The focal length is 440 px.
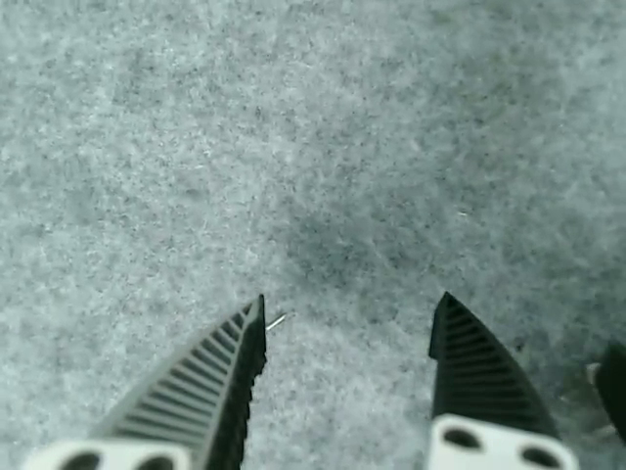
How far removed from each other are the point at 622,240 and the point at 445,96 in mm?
78

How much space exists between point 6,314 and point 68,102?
7.7cm

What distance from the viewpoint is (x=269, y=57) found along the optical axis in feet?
0.48

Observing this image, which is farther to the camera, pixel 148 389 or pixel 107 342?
pixel 107 342

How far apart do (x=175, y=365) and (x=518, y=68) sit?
0.452 feet

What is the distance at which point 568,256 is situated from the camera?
0.496 ft

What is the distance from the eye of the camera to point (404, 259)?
5.98 inches

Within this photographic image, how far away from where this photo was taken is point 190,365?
9.5 cm

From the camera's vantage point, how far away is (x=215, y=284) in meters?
0.15

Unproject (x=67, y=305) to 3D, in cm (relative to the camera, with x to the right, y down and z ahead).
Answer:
(-8.5, 2.5, 15.5)

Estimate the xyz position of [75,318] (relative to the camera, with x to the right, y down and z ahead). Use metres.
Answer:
(-0.083, 0.029, 0.155)

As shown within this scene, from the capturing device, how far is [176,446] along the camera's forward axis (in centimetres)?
7.4

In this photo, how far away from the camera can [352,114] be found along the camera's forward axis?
148 mm

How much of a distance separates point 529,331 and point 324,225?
0.08m

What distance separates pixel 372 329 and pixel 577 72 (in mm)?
109

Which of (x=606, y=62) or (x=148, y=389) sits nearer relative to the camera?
(x=148, y=389)

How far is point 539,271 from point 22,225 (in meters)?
0.18

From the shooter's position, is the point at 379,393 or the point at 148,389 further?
the point at 379,393

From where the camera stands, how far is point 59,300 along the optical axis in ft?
0.51

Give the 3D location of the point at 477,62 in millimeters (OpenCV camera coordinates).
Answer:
(54, -57, 146)

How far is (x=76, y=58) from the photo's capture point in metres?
0.15
